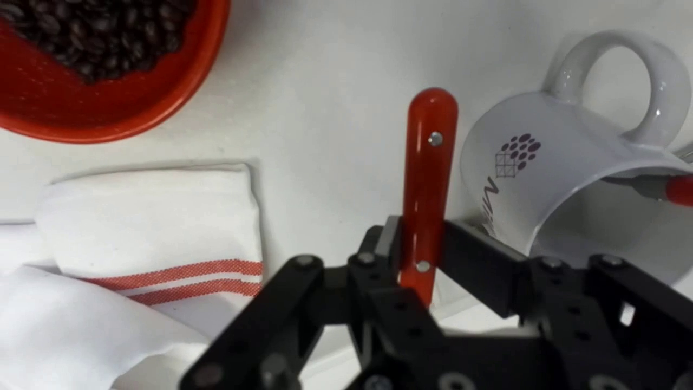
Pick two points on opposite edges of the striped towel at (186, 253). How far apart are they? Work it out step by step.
Actual size ~ 14.0 cm
Edge pixels: (54, 261), (261, 249)
Apparent size = sqrt((261 - 54)**2 + (261 - 249)**2) = 207 px
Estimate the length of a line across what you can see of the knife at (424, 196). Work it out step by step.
Actual size ~ 1.7 cm
Edge pixels: (403, 195), (447, 199)
Apparent size = sqrt((447 - 403)**2 + (199 - 195)**2) = 44 px
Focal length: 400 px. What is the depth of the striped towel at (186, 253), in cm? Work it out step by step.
Distance from the camera = focal length * actual size / apparent size = 400 * 14.0 / 207 = 27.1 cm
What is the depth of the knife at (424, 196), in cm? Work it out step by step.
Distance from the camera = focal length * actual size / apparent size = 400 * 1.7 / 44 = 15.5 cm
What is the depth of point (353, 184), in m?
0.266
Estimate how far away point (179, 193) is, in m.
0.258
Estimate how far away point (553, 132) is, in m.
0.191
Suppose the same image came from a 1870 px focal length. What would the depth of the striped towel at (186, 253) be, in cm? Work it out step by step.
Distance from the camera = focal length * actual size / apparent size = 1870 * 14.0 / 207 = 126.5 cm
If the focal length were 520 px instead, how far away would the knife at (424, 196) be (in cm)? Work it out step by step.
Distance from the camera = focal length * actual size / apparent size = 520 * 1.7 / 44 = 20.1 cm
